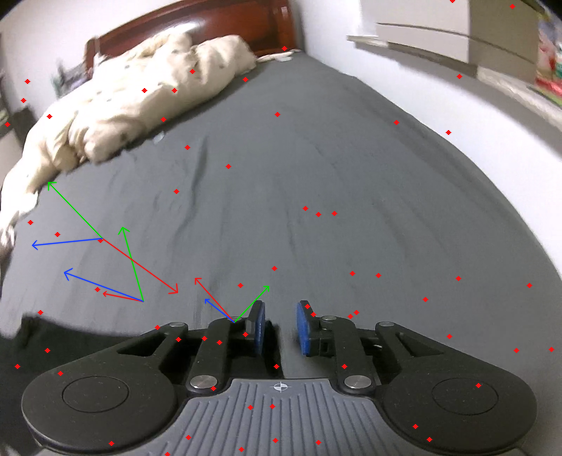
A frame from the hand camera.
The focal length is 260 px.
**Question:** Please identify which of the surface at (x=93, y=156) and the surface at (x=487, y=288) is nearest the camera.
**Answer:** the surface at (x=487, y=288)

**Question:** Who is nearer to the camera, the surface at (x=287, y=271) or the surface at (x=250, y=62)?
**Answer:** the surface at (x=287, y=271)

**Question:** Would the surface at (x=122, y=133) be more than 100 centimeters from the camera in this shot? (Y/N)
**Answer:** N

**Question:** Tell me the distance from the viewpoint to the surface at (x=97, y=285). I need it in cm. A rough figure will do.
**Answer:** 26 centimeters

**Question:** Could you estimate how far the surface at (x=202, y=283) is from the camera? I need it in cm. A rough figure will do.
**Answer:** 25 centimeters

